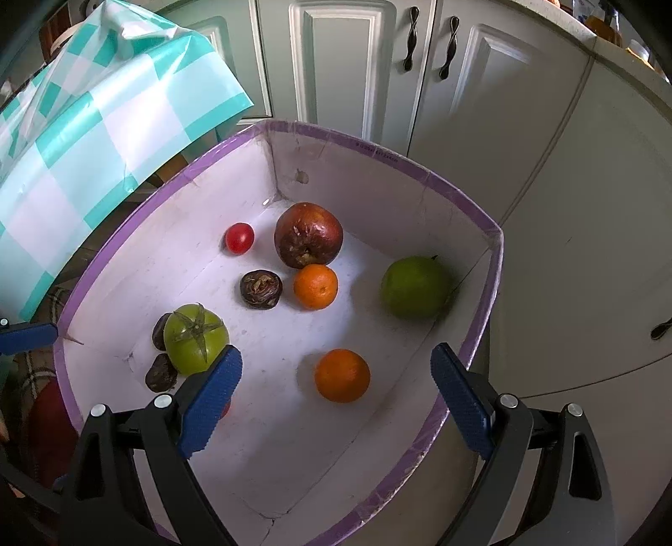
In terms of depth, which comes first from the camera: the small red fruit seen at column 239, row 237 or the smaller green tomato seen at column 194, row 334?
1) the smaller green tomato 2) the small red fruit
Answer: 1
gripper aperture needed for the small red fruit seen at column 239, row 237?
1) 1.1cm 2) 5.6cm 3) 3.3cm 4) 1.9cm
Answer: 3
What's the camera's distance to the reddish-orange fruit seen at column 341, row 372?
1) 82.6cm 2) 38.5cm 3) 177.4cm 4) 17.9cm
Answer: 4
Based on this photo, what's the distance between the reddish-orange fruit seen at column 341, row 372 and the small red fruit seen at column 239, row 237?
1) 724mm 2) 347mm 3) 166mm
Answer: 3
